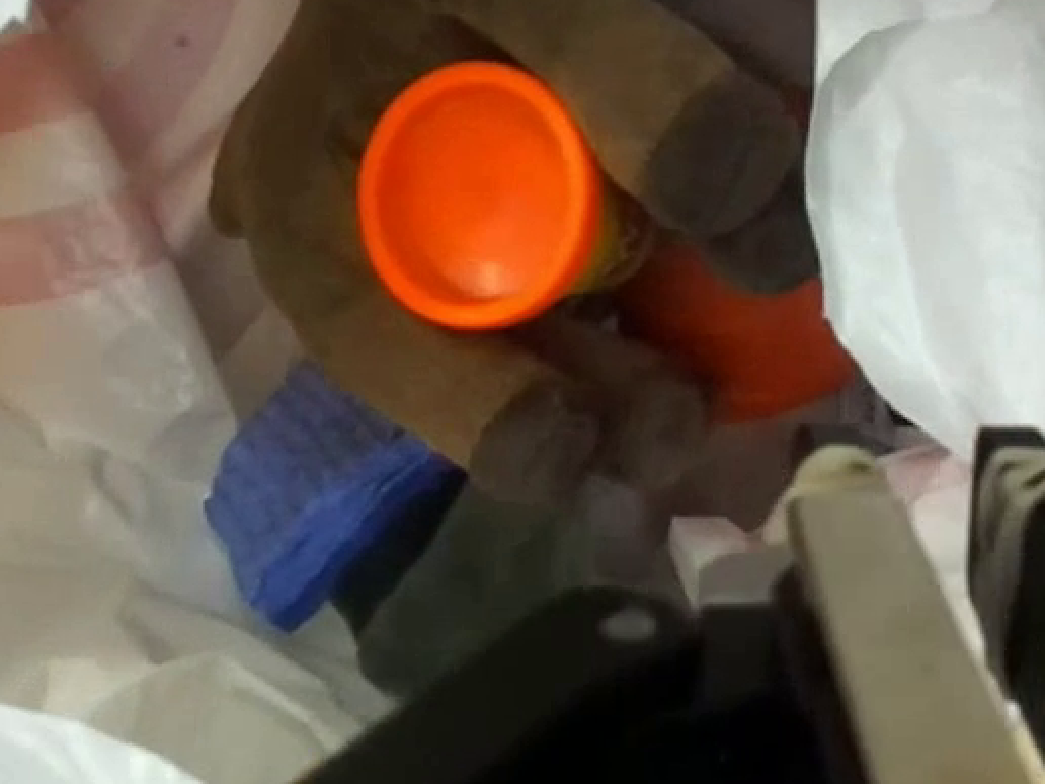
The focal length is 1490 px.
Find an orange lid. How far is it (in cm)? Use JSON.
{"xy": [480, 181], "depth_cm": 27.6}
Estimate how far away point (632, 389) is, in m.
0.324
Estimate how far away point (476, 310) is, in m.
0.275
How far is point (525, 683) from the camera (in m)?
0.108
